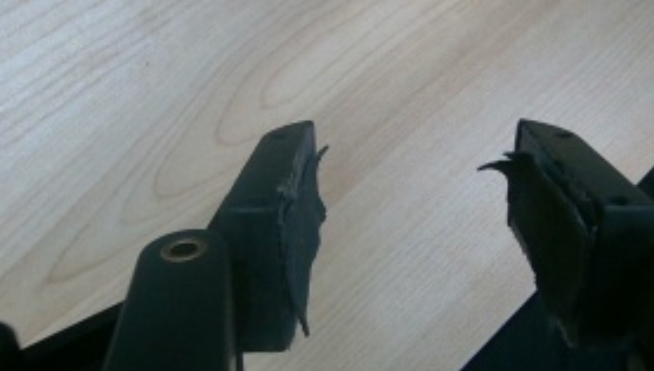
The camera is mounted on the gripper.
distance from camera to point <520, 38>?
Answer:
approximately 21.0 centimeters
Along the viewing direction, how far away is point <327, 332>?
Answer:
approximately 19.8 centimeters
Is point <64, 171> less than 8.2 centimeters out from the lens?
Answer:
no
